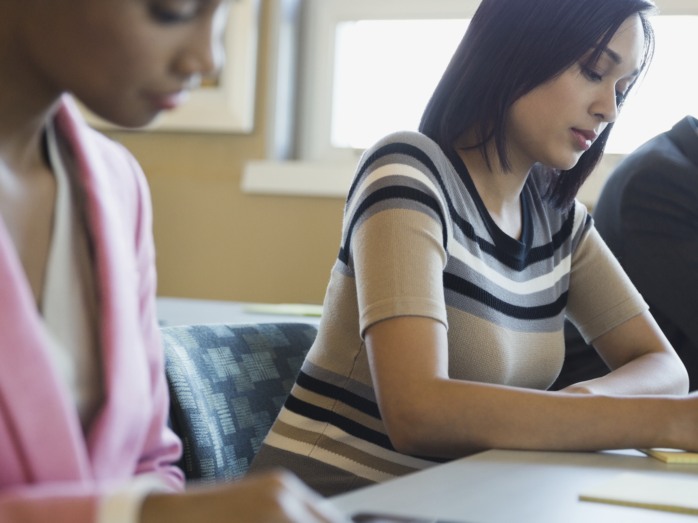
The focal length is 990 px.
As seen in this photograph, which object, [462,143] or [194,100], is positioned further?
[194,100]

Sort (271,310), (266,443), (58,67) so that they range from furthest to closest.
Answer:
(271,310), (266,443), (58,67)

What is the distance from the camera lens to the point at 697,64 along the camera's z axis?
3124 millimetres

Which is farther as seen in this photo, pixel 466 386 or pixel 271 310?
pixel 271 310

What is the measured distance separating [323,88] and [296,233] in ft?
1.75

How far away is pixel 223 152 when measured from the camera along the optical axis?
3576mm

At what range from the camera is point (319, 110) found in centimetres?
357

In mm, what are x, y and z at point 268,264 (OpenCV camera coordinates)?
(-286, 10, 3541)

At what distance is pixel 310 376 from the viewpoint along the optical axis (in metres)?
1.32

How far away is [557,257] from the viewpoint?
153cm

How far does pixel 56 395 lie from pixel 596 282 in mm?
1056

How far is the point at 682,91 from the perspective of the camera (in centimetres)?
316

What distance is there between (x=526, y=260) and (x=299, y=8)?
238 centimetres

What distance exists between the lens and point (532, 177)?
1588mm

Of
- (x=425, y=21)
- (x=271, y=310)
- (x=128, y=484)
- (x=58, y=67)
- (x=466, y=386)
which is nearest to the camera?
(x=128, y=484)

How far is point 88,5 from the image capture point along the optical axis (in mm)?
695

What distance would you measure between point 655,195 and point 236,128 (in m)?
1.70

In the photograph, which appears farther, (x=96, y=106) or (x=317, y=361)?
(x=317, y=361)

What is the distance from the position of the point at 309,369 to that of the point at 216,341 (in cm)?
18

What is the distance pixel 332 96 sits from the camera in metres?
3.57

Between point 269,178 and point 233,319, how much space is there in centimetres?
123

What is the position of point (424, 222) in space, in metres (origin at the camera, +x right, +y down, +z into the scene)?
(0.09, -0.05, 1.21)

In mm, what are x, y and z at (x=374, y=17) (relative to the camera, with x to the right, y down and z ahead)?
(90, -869, 3508)
